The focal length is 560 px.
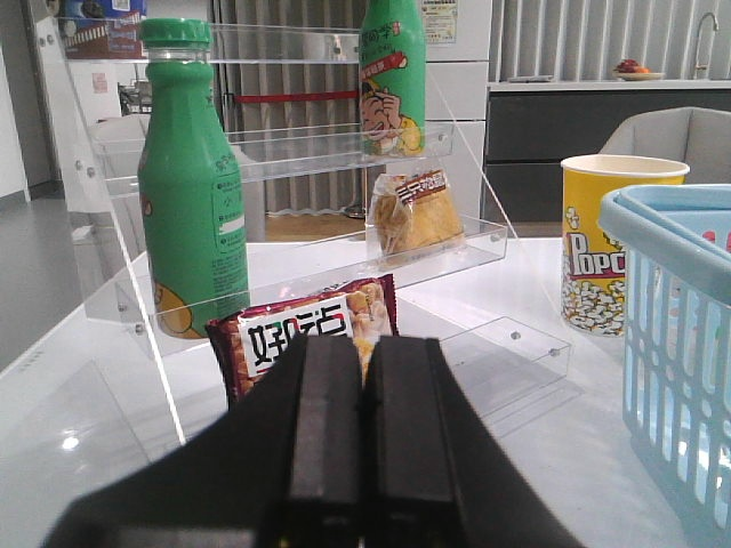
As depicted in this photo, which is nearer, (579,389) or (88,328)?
(579,389)

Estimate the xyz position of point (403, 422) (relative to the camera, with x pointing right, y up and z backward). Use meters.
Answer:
(0.006, -0.026, -0.084)

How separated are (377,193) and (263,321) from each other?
20.5 centimetres

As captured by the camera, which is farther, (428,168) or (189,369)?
(189,369)

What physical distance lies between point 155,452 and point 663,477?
1.181 feet

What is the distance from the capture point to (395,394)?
0.299 ft

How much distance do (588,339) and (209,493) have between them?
0.590 meters

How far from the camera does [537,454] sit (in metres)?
0.419

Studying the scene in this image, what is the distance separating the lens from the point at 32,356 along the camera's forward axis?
57.4cm

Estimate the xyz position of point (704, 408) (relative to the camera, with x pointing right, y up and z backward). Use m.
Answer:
(0.190, -0.090, -0.318)

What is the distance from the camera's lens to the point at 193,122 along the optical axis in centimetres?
35.3

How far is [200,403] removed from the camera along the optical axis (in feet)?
1.612

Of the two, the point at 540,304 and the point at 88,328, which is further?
the point at 540,304

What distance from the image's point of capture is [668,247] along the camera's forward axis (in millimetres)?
303

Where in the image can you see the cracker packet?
(306,331)

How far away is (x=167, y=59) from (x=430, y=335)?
0.391 m

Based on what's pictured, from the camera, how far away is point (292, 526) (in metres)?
0.071

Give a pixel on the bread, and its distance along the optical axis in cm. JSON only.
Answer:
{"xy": [419, 216], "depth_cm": 49.3}

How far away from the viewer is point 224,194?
0.363 meters
